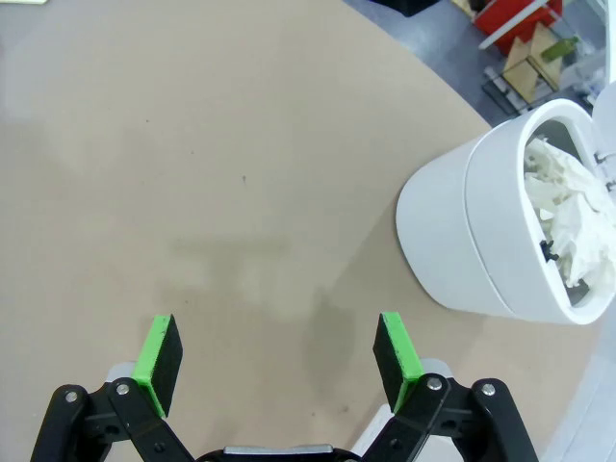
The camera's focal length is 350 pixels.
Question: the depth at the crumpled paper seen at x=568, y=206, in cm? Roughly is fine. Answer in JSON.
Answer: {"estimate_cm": 16}

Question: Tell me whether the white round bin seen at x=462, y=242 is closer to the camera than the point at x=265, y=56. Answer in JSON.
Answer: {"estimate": true}

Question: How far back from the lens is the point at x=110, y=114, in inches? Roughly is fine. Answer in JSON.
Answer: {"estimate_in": 9}

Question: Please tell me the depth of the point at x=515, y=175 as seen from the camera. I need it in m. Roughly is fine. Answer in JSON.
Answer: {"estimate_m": 0.15}

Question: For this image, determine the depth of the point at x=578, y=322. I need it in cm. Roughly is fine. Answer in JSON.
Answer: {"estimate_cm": 15}

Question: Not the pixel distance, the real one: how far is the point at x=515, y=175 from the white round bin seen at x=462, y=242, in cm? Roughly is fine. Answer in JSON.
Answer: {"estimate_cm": 6}

